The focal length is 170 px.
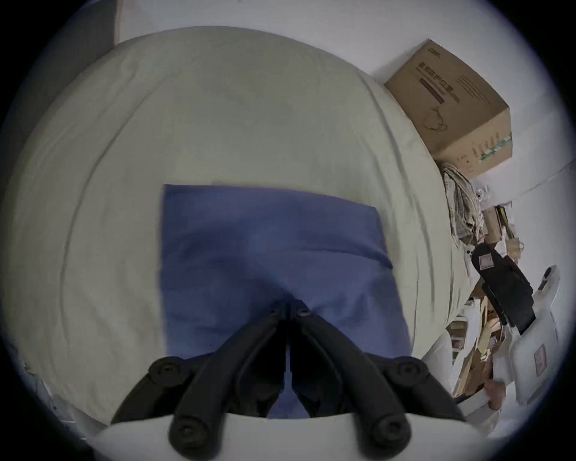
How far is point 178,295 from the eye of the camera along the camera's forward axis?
0.107 m

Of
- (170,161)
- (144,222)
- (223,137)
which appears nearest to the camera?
(144,222)

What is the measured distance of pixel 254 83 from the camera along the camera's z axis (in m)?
0.212

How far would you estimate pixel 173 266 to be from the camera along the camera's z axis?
0.112 metres

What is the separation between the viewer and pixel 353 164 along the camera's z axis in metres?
0.228

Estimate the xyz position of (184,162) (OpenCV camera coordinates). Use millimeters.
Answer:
(-102, -68, 138)

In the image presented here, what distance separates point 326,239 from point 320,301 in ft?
0.191

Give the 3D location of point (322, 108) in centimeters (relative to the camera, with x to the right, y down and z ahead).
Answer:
(6.2, -22.1, 25.1)

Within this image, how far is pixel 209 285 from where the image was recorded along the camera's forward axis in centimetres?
11.6

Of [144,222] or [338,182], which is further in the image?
[338,182]

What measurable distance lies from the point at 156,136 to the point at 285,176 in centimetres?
15.6

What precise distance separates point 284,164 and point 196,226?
114 mm

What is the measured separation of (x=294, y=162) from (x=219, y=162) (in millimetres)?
83

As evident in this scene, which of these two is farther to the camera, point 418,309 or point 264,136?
point 418,309

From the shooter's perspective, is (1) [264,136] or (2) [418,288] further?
(2) [418,288]

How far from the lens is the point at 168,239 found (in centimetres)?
11.5

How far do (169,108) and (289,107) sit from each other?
175mm

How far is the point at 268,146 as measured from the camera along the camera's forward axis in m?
0.180

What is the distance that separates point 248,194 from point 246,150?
0.199 ft

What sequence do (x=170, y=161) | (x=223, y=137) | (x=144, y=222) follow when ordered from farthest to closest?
1. (x=223, y=137)
2. (x=170, y=161)
3. (x=144, y=222)

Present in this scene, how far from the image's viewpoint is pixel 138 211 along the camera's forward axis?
0.111m

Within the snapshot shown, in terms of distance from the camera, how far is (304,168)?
0.189 metres

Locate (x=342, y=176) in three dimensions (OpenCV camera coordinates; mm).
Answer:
(71, -72, 210)
